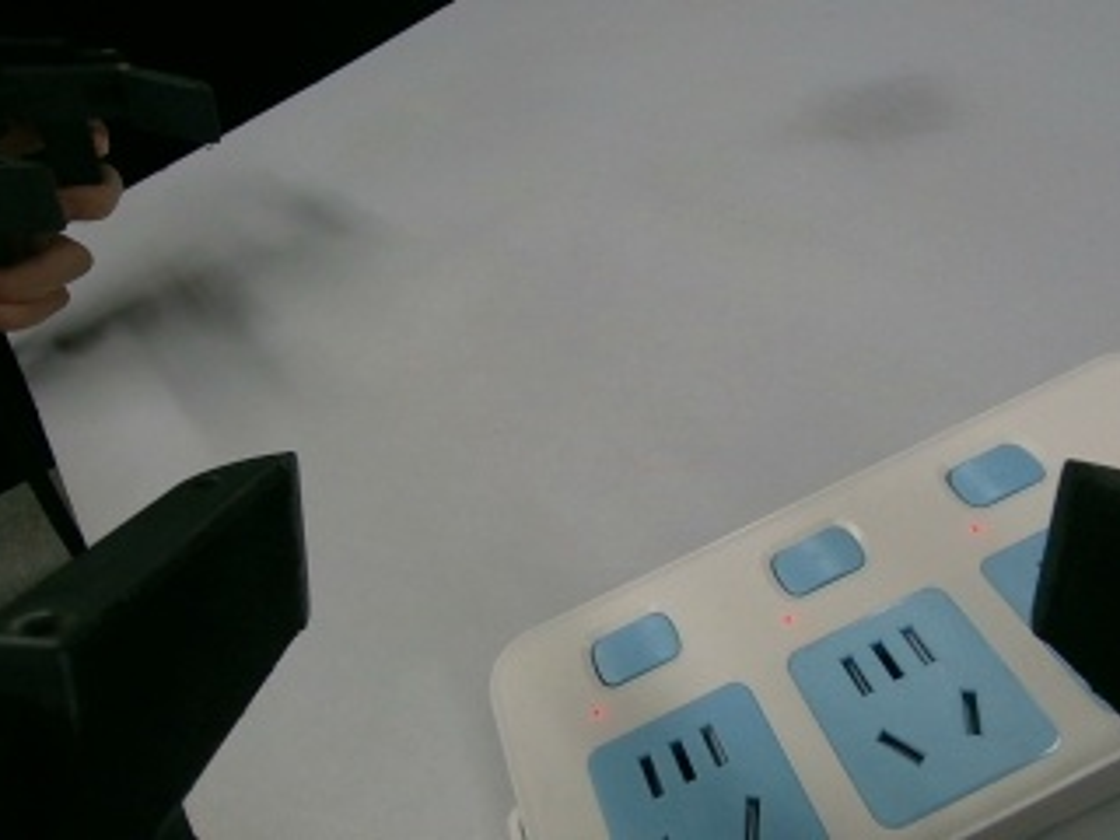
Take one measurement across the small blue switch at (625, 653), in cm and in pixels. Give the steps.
Actual span ~ 1.8 cm
Edge pixels: (596, 668), (674, 629)
Apparent span = sqrt((674 - 596)**2 + (668 - 629)**2) = 87 px
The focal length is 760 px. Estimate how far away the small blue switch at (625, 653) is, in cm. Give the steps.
Distance = focal length * actual span / apparent span = 760 * 1.8 / 87 = 15.7 cm
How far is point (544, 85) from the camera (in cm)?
42.7
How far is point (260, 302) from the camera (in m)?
0.365
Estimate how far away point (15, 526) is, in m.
1.472
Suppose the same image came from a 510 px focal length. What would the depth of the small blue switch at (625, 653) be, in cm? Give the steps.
Distance = focal length * actual span / apparent span = 510 * 1.8 / 87 = 10.6 cm
